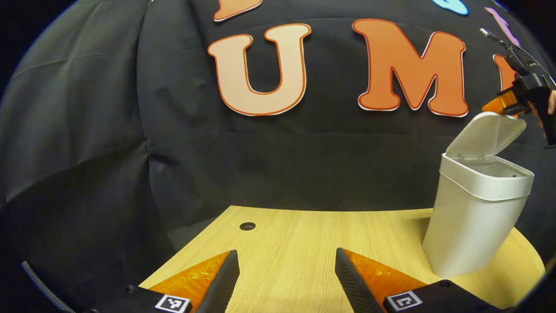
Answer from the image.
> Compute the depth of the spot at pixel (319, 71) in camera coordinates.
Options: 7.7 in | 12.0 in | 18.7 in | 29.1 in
18.7 in
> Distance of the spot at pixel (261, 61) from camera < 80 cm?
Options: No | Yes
Yes
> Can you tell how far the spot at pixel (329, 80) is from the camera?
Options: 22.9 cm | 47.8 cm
47.8 cm
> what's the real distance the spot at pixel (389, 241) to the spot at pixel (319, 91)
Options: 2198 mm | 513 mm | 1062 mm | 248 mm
513 mm
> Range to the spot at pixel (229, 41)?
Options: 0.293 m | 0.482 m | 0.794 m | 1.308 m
0.482 m
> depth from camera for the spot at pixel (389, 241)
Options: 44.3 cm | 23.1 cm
44.3 cm
